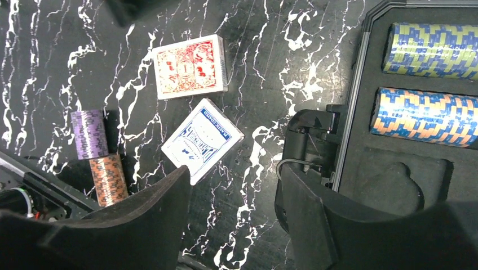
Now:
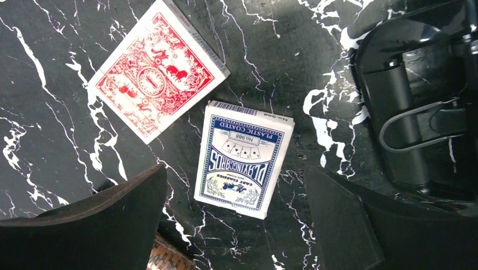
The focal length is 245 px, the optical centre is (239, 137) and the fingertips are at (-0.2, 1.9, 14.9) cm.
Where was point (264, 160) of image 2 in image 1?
[214, 146]
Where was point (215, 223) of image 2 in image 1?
[161, 176]
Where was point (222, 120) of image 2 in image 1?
[207, 110]
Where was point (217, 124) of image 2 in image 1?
[203, 111]
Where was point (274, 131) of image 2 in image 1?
[229, 133]
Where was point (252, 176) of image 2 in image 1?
[202, 153]
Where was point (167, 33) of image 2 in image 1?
[209, 51]
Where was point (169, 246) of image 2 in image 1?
[121, 174]
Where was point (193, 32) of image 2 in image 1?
[222, 59]
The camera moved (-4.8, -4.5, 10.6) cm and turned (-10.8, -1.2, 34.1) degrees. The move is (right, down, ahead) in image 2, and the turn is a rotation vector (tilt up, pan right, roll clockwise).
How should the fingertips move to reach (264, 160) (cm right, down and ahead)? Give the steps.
Same point in image 1: (214, 146)
Lens distortion: small
Without the rotation = (214, 146) rotated by (10.8, 1.2, -34.1) degrees = (215, 113)
Disparity in x = 215 - 264 = -49 px
Pixels from centre = 215 - 239 = -24 px
Depth = (focal length * move right - pixels from centre * move ahead) / disparity = (245 * (-4.8) - (-24) * 10.6) / (-49) = (-1176 - (-254.4)) / (-49) = -921.6 / (-49) = 18.8 cm
Right of the camera = (x - centre x) * depth / focal length = (264 - 239) * 18.8 / 245 = 1.9 cm
Down from the camera = (y - centre y) * depth / focal length = (160 - 137) * 18.8 / 245 = 1.8 cm
Offset = (right, down, depth) - fingertips = (1.9, 1.8, 18.8) - (-0.2, 1.9, 14.9) = (2.1, -0.1, 3.9) cm
Would closing now pinch that exact spot? no
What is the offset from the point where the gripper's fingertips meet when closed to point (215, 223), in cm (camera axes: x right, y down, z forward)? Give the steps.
Same point in image 1: (161, 176)
Lens distortion: small
Without the rotation = (161, 176) rotated by (10.8, 1.2, -34.1) degrees = (189, 166)
Disparity in y = 166 - 223 = -57 px
Pixels from centre = 166 - 137 = 29 px
Depth = (focal length * move down - pixels from centre * move ahead) / disparity = (245 * (-4.5) - 29 * 10.6) / (-57) = (-1102.5 - 307.4) / (-57) = -1409.9 / (-57) = 24.7 cm
Right of the camera = (x - centre x) * depth / focal length = (215 - 239) * 24.7 / 245 = -2.4 cm
Down from the camera = (y - centre y) * depth / focal length = (223 - 137) * 24.7 / 245 = 8.7 cm
Offset = (right, down, depth) - fingertips = (-2.4, 8.7, 24.7) - (-0.2, 1.9, 14.9) = (-2.2, 6.8, 9.8) cm
Would closing now pinch that exact spot? no
